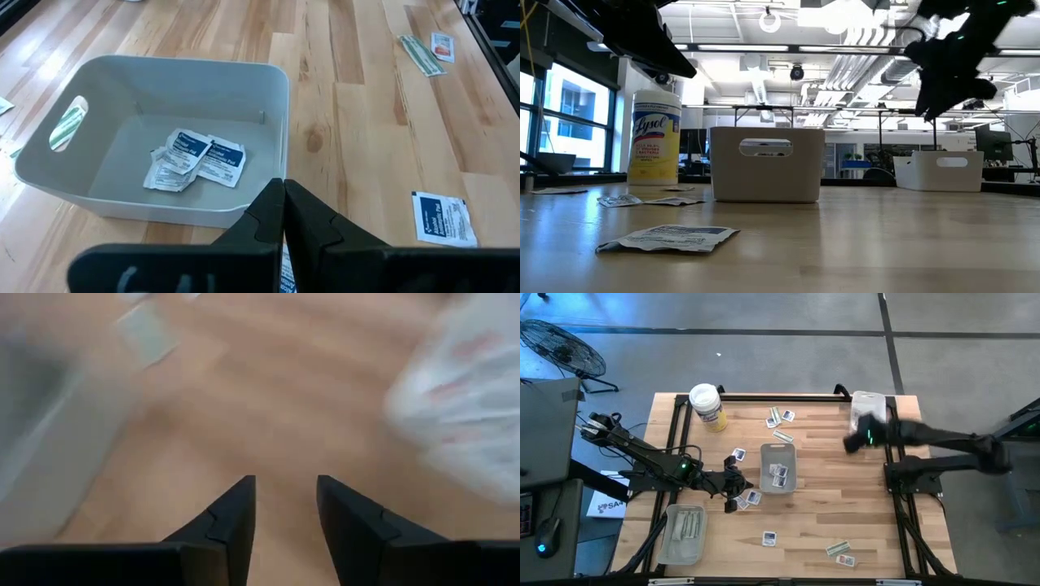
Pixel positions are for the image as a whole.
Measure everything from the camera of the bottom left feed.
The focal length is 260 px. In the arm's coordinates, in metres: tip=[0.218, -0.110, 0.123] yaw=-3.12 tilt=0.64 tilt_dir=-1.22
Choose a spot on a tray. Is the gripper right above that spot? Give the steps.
Tray: at (459, 415)
Spot straight below the gripper: (312, 494)
Offset right in the picture ≈ 0.128 m
Offset up in the picture ≈ 0.064 m
Picture right, in the arm's axes = (cos(yaw), sin(yaw)) = (cos(-3.12), sin(-3.12)) = (-1.000, -0.022)
Picture up, in the arm's axes = (-sin(yaw), cos(yaw)) = (0.022, -1.000)
Move = offset right × picture right + offset up × picture up = 0.128 × (-1.000, -0.022) + 0.064 × (0.022, -1.000) = (-0.127, -0.067) m
Goal = tip + move = (0.218, -0.110) + (-0.127, -0.067) = (0.091, -0.177) m
Length of the move = √((-0.127)² + (-0.067)²) = 0.144 m
Lined up (within 0.02 m)? 0.144 ≥ 0.02, so no
